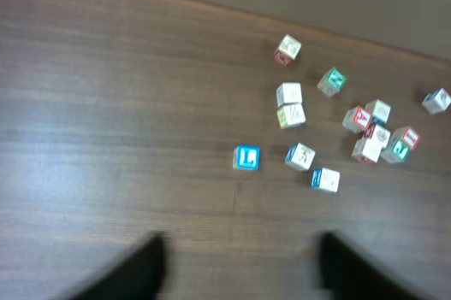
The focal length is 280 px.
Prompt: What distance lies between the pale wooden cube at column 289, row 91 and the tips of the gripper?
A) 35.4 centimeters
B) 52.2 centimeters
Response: A

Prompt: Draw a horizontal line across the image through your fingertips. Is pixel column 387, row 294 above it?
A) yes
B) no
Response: B

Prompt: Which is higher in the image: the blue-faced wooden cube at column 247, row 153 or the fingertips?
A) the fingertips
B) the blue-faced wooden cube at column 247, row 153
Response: B

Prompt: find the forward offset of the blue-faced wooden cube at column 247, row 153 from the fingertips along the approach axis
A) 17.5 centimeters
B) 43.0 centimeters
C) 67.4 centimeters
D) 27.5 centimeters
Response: D

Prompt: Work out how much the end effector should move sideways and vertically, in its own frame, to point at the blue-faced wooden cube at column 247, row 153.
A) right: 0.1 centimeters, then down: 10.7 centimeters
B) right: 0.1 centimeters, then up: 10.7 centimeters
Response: A

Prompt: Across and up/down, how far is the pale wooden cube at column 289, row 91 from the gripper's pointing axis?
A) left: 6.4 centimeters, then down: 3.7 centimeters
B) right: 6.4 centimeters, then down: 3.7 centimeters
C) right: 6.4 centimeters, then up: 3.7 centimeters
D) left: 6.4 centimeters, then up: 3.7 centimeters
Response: B

